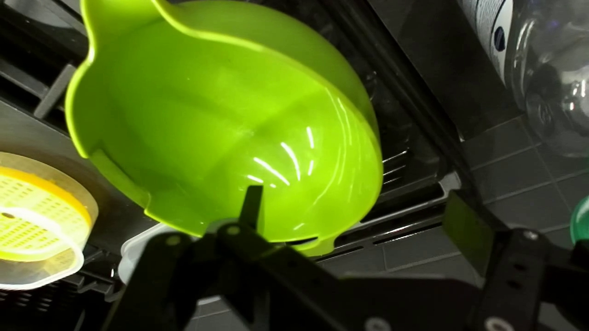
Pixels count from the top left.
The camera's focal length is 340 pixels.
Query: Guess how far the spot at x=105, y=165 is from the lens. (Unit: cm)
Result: That's 22.3 centimeters.
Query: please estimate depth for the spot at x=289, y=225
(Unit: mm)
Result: I'd say 266 millimeters.
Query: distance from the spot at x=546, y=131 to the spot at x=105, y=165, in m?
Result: ~0.259 meters
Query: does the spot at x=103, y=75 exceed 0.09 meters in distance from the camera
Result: yes
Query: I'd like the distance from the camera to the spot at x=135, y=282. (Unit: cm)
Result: Around 8.9 centimeters.
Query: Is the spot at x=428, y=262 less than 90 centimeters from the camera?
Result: yes
